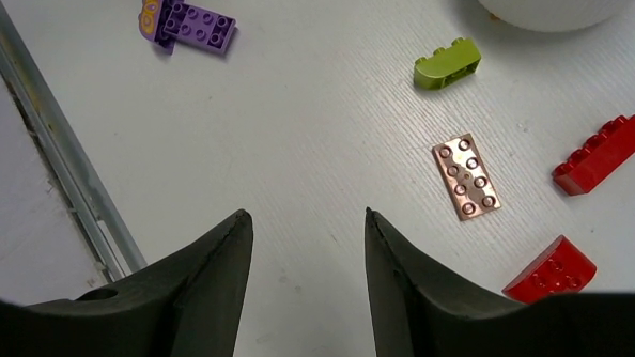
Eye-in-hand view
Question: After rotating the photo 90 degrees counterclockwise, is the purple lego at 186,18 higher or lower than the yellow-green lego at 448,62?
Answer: lower

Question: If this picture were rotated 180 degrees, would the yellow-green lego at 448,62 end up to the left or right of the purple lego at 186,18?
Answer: left

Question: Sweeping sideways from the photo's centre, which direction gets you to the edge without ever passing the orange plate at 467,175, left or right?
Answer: left

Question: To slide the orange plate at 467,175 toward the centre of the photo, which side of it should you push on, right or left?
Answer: right

